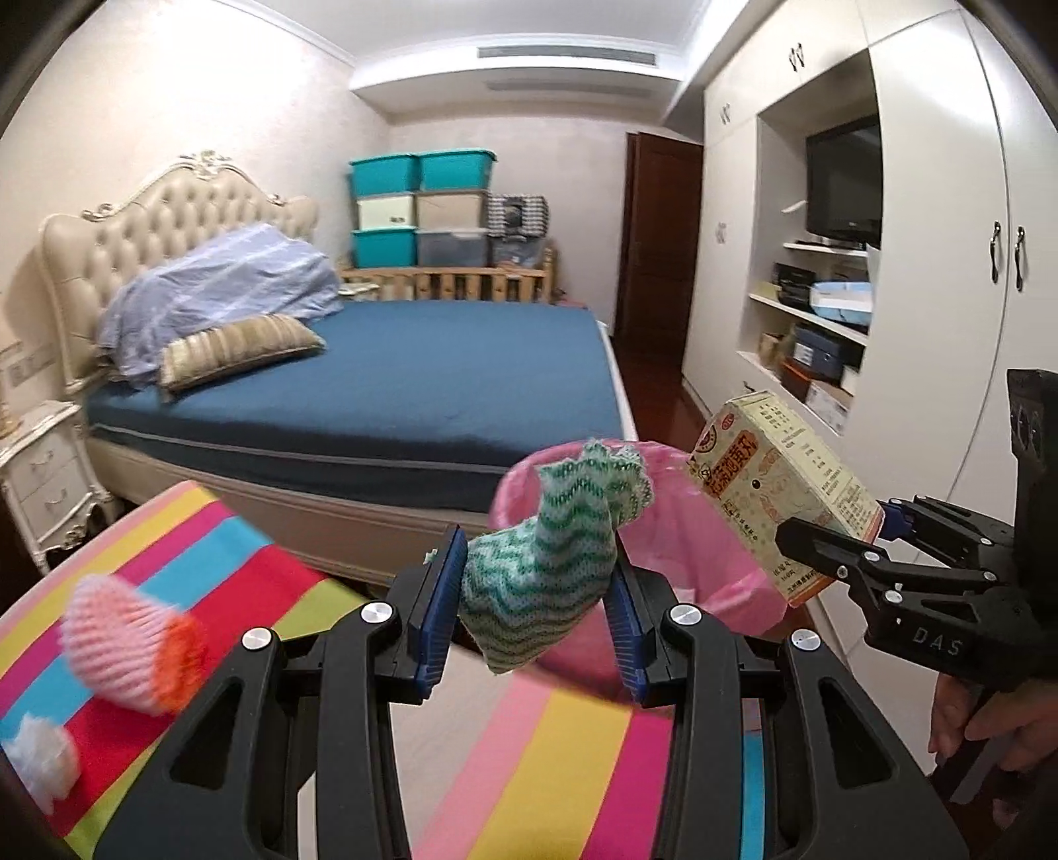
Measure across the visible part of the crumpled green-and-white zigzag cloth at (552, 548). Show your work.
True size: about 2.8 cm
Edge pixels: (521, 520), (602, 595)
Apparent size = sqrt((602 - 521)^2 + (595 - 520)^2) = 110 px
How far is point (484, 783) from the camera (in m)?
0.140
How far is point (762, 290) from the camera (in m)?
1.617
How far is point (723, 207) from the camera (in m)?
1.889
